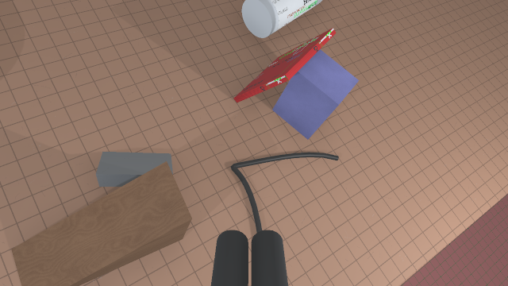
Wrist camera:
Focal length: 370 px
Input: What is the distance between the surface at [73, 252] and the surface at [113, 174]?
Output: ~84 mm
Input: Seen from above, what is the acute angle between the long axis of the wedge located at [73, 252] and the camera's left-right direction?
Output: ~28 degrees
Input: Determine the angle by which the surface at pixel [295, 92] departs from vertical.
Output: ~0 degrees
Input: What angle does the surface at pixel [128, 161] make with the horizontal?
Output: ~42 degrees
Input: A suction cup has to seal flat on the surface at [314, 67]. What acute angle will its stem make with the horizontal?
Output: ~90 degrees
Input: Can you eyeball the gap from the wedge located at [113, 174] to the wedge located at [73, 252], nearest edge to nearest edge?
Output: ~5 mm
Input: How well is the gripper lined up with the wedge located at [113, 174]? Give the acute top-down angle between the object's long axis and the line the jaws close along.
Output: ~5 degrees
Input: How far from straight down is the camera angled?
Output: ~30 degrees
